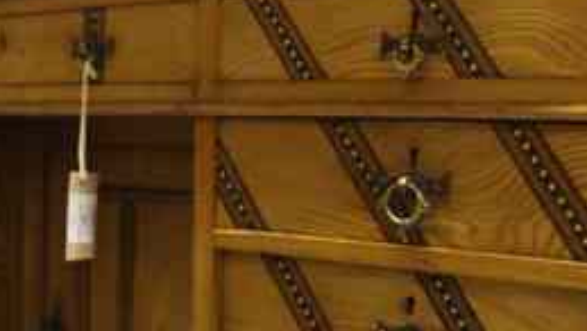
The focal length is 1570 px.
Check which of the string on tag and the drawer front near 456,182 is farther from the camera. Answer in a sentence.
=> I think the string on tag.
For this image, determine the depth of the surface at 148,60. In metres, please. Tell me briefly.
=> Close to 1.51 metres.
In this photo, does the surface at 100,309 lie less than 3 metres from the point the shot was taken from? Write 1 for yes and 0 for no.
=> 1
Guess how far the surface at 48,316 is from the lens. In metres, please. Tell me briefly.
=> Maybe 2.09 metres.
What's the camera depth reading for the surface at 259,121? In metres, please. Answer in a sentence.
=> I'd estimate 1.43 metres.
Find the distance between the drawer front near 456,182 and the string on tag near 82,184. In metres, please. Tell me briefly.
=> Around 0.44 metres.
